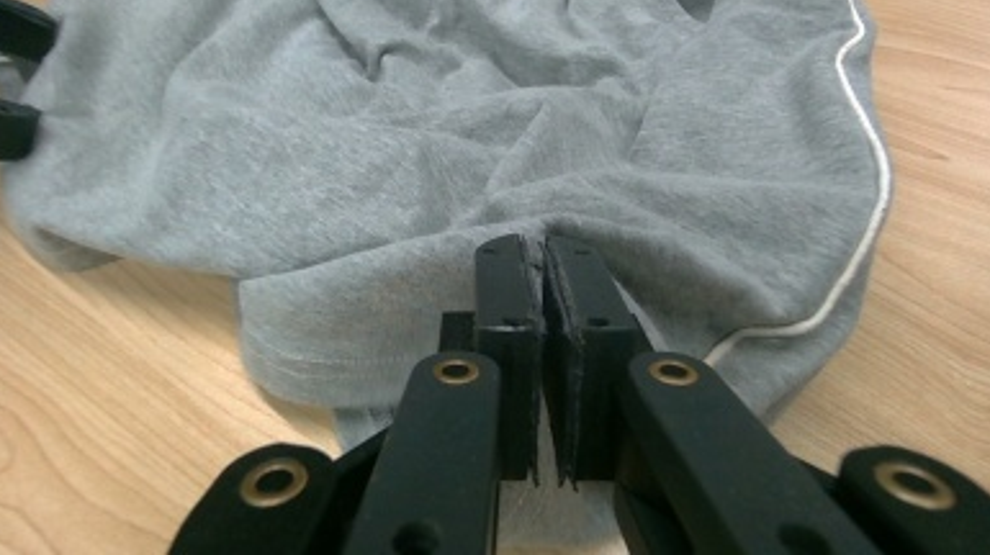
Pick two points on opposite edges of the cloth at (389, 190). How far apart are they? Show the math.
True span ≈ 30.4 cm
Edges: (6, 190), (888, 190)
Span in pixels = 888 - 6 = 882 px
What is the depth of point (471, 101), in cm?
22.8
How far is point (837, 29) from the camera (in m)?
0.21
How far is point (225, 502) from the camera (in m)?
0.05
